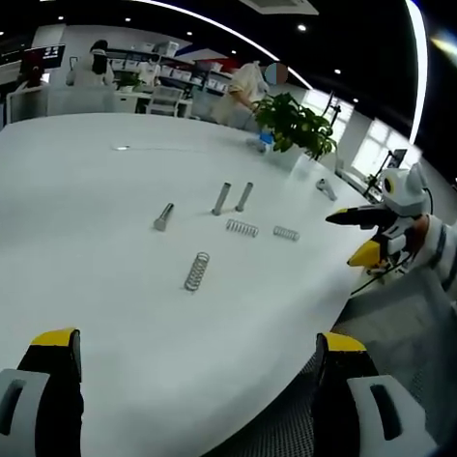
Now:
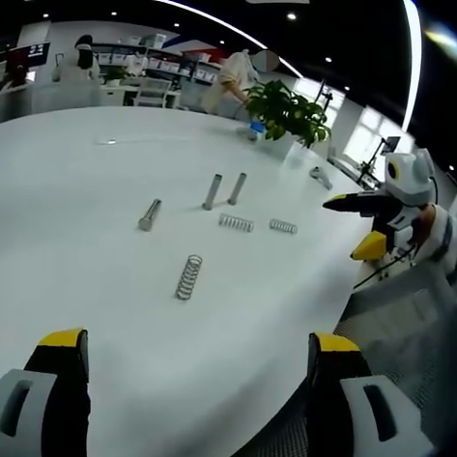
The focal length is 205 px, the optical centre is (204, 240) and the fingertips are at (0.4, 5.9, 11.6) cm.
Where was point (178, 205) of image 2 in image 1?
[189, 210]
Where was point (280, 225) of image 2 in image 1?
[283, 232]
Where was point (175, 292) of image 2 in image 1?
[183, 283]
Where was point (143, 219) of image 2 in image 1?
[158, 220]
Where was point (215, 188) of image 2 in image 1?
[224, 196]
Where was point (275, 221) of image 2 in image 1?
[279, 228]
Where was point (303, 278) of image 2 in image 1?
[307, 284]
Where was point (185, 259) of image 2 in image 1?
[195, 257]
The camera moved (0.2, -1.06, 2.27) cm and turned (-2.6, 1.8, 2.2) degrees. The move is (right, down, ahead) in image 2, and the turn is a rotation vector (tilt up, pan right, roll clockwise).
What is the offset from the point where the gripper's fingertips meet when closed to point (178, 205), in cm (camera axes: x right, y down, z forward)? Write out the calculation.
Same point in image 1: (189, 210)
Lens distortion: small
With the camera's turn undone = (189, 210) rotated by (2.6, -1.8, -2.2) degrees = (181, 201)
Shift in y = 201 - 205 = -4 px, too small to triangulate
Estimated depth ~ 30.6 cm
Right of the camera = (x - centre x) * depth / focal length = (178 - 204) * 30.6 / 205 = -3.9 cm
Down from the camera = (y - centre y) * depth / focal length = (205 - 240) * 30.6 / 205 = -5.2 cm
From the fingertips = (right, down, depth) - fingertips = (-3.9, -5.2, 30.6) - (0.4, 5.9, 11.6) = (-4.3, -11.1, 19.0) cm
If I closed now, would that point be between the fingertips? no
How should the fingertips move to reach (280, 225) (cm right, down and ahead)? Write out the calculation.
Same point in image 1: (283, 232)
Lens distortion: small
With the camera's turn undone = (283, 232) rotated by (2.6, -1.8, -2.2) degrees = (275, 220)
Shift in x = 275 - 280 = -5 px, too small to triangulate
Estimated depth ~ 33.6 cm
Right of the camera ~ 13.3 cm
Down from the camera ~ -2.5 cm
From the fingertips = (right, down, depth) - fingertips = (13.3, -2.5, 33.6) - (0.4, 5.9, 11.6) = (12.9, -8.4, 22.0) cm
If I closed now, would that point be between the fingertips? no
